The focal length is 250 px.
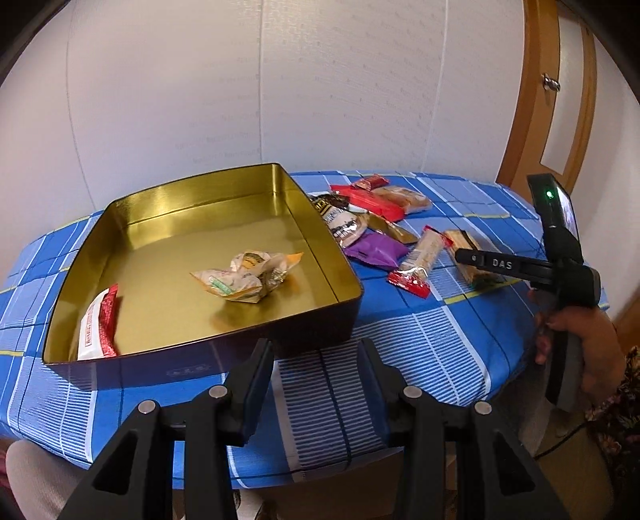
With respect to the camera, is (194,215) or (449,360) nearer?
(449,360)

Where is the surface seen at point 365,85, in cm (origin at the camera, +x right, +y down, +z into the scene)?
(9.9, -38.4, 37.0)

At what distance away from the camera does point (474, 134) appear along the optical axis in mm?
491

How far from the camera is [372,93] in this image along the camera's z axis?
0.384 meters

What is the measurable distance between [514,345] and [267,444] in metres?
0.254

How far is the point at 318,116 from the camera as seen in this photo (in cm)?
40.0

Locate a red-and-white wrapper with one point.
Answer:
[98,324]

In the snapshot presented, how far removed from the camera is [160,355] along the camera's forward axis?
0.419 feet

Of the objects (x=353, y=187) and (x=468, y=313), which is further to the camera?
(x=353, y=187)

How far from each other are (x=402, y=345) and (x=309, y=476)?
0.418 feet

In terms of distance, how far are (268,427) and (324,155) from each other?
483 millimetres

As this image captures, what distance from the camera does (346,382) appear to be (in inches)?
6.71

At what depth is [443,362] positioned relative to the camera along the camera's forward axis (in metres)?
0.183

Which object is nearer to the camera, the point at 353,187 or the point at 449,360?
the point at 449,360

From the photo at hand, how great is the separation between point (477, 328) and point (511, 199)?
0.535 metres

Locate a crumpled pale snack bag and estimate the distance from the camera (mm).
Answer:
[248,276], 197 mm

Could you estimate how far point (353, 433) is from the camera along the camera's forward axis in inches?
5.63

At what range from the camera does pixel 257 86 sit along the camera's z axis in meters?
0.329

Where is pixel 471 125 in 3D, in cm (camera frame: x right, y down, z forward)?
(42.0, -41.7, 47.0)

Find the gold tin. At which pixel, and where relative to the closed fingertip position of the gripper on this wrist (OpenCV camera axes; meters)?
[340, 256], offset (0.020, -0.053, 0.065)
